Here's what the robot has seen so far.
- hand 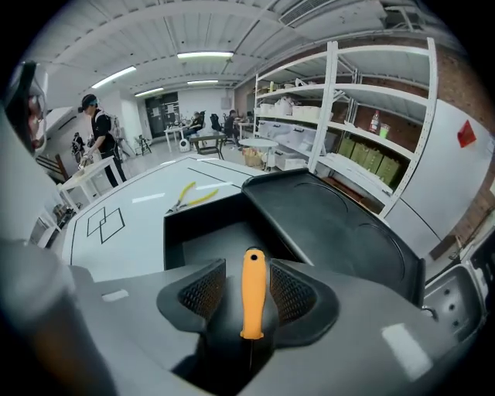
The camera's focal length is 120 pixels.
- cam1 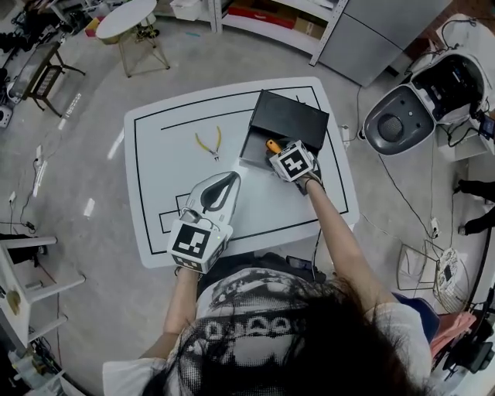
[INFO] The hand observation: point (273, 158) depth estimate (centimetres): 187
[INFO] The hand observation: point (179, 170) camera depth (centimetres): 37
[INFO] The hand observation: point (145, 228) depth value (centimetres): 19
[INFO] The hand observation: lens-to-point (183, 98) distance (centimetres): 415
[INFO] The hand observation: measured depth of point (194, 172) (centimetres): 37
